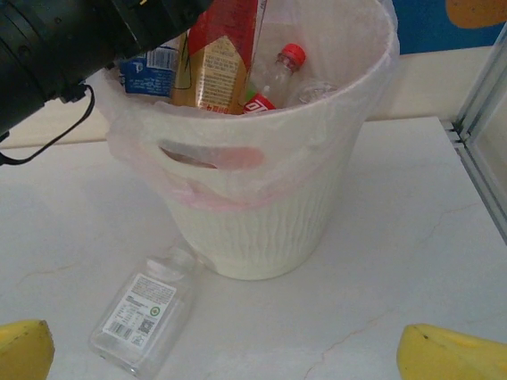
<question>If the red cap near <294, 53> is to end up where the blue-label bottle near <150, 71> is now, must it go left or right in the camera view?</question>
<answer>left</answer>
<question>Which way should a virtual pan shift the view, left or right, so that the blue-label bottle near <150, 71> drifts toward the edge?</question>
<answer>right</answer>
<question>Going to the red cap near <294, 53> and then back again, does the gripper move rightward first, in the camera's view?</question>
<answer>yes</answer>
